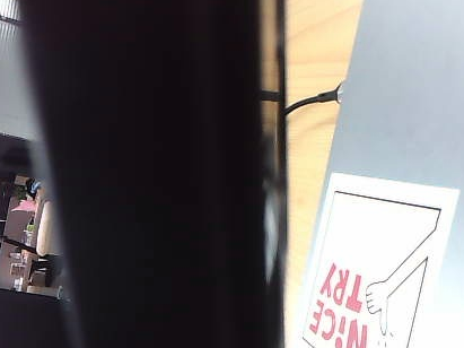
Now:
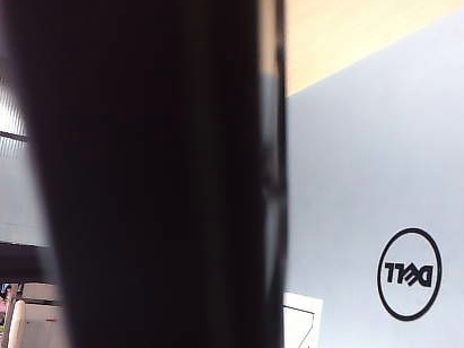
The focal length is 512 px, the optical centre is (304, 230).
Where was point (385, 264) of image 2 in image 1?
out of view
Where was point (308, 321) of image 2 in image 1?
[429, 221]
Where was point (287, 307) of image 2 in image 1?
[388, 203]
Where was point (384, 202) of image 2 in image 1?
out of view
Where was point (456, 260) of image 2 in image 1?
out of view
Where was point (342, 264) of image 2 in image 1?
out of view
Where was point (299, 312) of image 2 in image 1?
[411, 209]
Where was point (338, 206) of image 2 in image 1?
out of view
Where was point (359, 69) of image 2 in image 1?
out of view
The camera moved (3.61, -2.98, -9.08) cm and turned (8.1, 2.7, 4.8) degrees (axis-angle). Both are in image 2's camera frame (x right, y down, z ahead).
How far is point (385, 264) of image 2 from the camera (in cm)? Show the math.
Match in image 1: out of view, so can't triangulate
Estimated depth ~ 23.4 cm
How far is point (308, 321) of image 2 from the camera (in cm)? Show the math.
Match in image 1: (429, 221)
Lens distortion: small
With the camera's turn undone = (429, 221) rotated by (-8.1, -2.7, -4.8) degrees = (406, 284)
Shift in x = 406 - 308 = 98 px
Pixels from centre = 406 - 304 = 102 px
Depth = (focal length * move right - pixels from centre * move ahead) / shift = (512 * 3.61 - 102 * (-9.08)) / 98 = (1848.32 - (-926.16)) / 98 = 2774.48 / 98 = 28.3 cm
